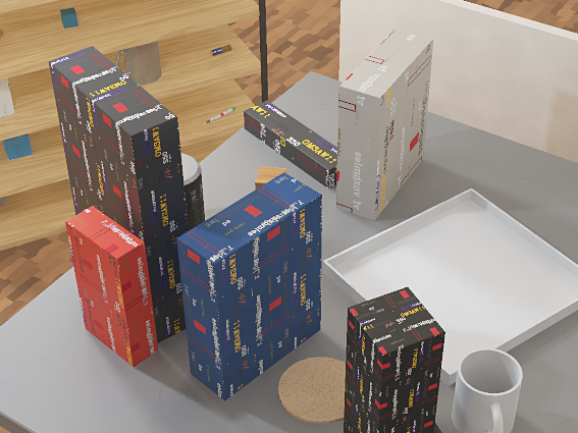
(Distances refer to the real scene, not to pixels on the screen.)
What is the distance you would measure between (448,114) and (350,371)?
821 millimetres

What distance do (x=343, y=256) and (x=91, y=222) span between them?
1.173 feet

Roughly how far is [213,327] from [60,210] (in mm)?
1467

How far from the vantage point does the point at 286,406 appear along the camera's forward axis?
1.247 meters

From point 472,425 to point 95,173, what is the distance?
518 millimetres

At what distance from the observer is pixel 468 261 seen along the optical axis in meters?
1.437

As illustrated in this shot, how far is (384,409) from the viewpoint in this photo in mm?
1074

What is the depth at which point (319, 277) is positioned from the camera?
4.223 feet

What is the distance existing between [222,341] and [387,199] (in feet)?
1.398

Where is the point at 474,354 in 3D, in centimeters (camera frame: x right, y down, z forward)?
(20.7, 15.3, 121.0)

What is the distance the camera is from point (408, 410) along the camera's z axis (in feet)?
3.586

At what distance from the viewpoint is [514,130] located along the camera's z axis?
5.838ft

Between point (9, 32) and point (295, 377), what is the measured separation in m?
1.373

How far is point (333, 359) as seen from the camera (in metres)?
1.303

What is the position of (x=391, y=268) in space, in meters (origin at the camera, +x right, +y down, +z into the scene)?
(0.135, 0.068, 1.428)

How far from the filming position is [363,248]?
1.449 meters

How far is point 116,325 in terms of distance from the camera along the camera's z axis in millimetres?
1277

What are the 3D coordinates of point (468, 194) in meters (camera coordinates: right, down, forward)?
(0.252, -0.031, 1.529)
